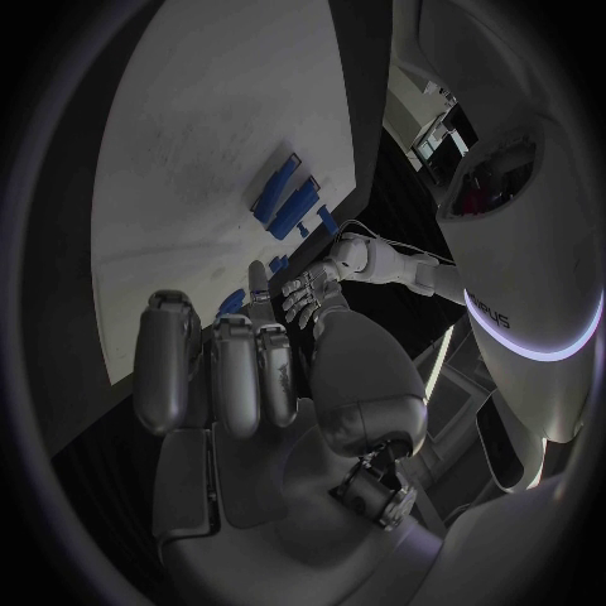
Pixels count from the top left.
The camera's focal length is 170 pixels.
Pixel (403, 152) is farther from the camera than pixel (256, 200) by 847 millimeters.
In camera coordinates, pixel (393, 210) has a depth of 1180 millimeters.
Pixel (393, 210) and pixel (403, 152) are 408 millimeters apart.
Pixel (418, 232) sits 1144 millimeters from the camera.
